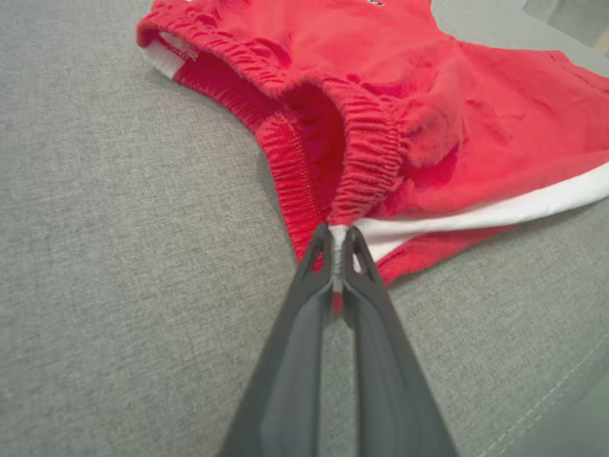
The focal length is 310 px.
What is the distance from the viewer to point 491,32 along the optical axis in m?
0.325

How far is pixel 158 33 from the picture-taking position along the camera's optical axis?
0.159 m

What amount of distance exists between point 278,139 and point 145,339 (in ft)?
0.295

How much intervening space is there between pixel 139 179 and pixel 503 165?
0.183 meters

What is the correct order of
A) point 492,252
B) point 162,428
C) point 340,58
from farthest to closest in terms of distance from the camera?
point 340,58, point 492,252, point 162,428

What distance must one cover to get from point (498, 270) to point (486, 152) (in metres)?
0.069

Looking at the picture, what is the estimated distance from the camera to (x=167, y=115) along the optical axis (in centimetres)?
15.2

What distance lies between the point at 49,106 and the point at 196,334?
131mm

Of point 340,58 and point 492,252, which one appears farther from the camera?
point 340,58

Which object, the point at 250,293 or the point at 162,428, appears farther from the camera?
the point at 250,293

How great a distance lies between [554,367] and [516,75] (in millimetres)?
207

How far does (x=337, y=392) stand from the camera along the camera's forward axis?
0.108 metres

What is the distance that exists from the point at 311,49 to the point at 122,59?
0.349 ft

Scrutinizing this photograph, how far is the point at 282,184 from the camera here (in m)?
0.132

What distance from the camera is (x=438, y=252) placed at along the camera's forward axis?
0.137 m

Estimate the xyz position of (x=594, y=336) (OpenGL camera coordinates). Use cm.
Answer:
(15.2, -5.7, -14.9)

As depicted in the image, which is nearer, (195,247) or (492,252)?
(195,247)

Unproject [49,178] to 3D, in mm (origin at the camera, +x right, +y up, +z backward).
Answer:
(-101, 20, -124)

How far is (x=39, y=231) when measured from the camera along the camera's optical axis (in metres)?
0.113

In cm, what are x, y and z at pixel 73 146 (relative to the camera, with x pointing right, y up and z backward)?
(-9.9, 3.5, -13.4)

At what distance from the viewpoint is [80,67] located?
165 millimetres

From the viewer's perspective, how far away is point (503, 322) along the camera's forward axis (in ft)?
0.438

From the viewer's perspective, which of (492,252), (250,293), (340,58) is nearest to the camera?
(250,293)
